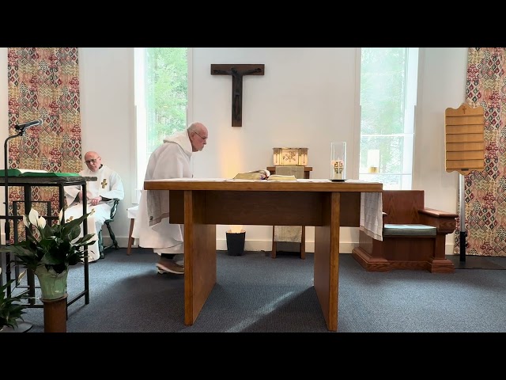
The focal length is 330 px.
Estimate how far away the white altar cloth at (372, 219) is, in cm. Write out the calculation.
Edge pixels: (371, 192), (371, 237)
Real size parallel to the image plane ≈ 31.9 cm
Size in pixels = 237 - 192 = 45 px
Depth = focal length · real size / size in pixels = 330 · 31.9 / 45 = 233.9 cm
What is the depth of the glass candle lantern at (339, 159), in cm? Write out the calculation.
Edge pixels: (338, 141), (338, 181)
Real size parallel to the image plane ≈ 27.2 cm
Size in pixels = 181 - 141 = 40 px
Depth = focal length · real size / size in pixels = 330 · 27.2 / 40 = 224.4 cm
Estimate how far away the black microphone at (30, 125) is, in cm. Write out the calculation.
Edge pixels: (15, 129), (42, 122)
Real size parallel to the image plane ≈ 18.2 cm
Size in pixels = √((42 - 15)² + (129 - 122)²) = 28 px
Depth = focal length · real size / size in pixels = 330 · 18.2 / 28 = 214.5 cm
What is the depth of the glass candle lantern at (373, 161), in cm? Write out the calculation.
Edge pixels: (373, 149), (373, 173)
Real size parallel to the image plane ≈ 33.0 cm
Size in pixels = 173 - 149 = 24 px
Depth = focal length · real size / size in pixels = 330 · 33.0 / 24 = 453.8 cm
